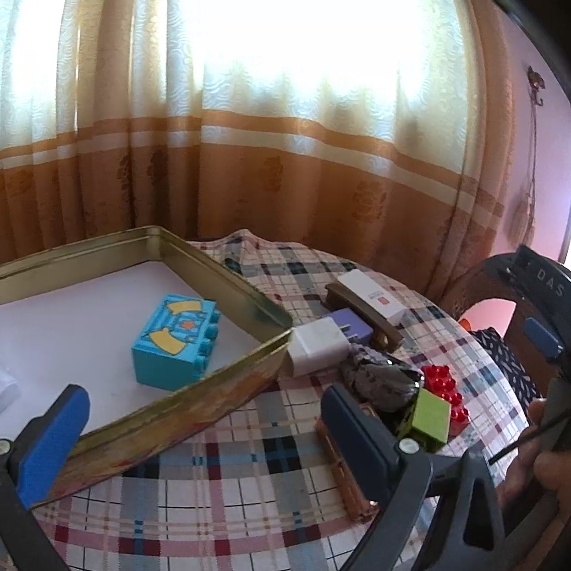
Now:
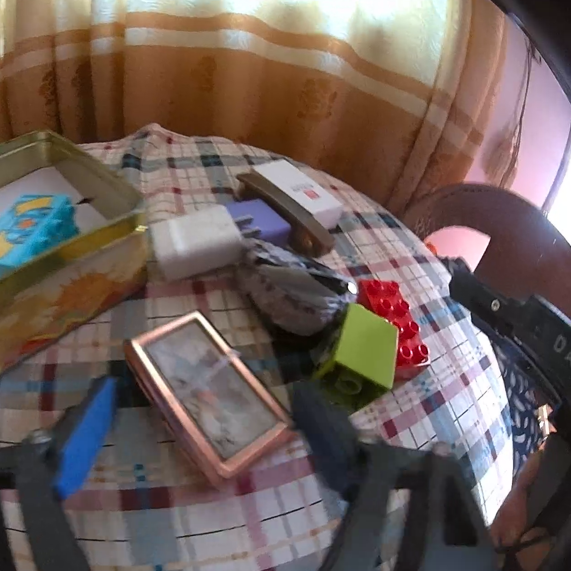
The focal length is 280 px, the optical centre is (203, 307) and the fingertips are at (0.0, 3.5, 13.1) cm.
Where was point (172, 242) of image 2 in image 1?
[302, 347]
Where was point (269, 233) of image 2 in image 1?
[361, 337]
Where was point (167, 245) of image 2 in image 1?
[299, 349]
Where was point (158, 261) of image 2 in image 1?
[293, 362]
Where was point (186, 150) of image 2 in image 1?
[273, 256]
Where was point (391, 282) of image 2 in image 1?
[443, 365]
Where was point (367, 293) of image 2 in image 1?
[427, 376]
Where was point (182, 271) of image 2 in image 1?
[307, 369]
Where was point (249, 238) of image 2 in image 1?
[353, 343]
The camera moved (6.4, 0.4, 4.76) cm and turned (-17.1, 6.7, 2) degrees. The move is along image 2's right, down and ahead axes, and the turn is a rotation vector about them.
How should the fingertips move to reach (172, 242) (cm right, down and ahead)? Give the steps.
Match in image 1: (302, 347)
Lens distortion: small
Corrected for the turn = (302, 347) rotated by (17.1, -6.7, -2) degrees = (266, 260)
Shift in x = 266 − 172 = 94 px
Pixels from centre = 266 − 203 = 63 px
Depth = (focal length × move right − pixels from centre × move ahead) / shift = (280 × 6.4 − 63 × 4.76) / 94 = (1792 − 299.88) / 94 = 1492.12 / 94 = 15.9 cm
Right of the camera = (x − centre x) × depth / focal length = (172 − 203) × 15.9 / 280 = -1.8 cm
Down from the camera = (y − centre y) × depth / focal length = (242 − 307) × 15.9 / 280 = -3.7 cm
Offset = (right, down, depth) − fingertips = (-1.8, -3.7, 15.9) − (0.0, 3.5, 13.1) = (-1.8, -7.2, 2.8) cm
If I closed now, would that point be between the fingertips? no
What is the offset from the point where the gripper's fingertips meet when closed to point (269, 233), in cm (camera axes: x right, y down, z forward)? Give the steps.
Match in image 1: (361, 337)
Lens distortion: too large to triangulate
Depth by eye ≈ 17.0 cm
Right of the camera ≈ 4.1 cm
Down from the camera ≈ -4.7 cm
Offset = (right, down, depth) − fingertips = (4.1, -4.7, 17.0) − (0.0, 3.5, 13.1) = (4.1, -8.2, 3.9) cm
If I closed now, would that point be between the fingertips? no
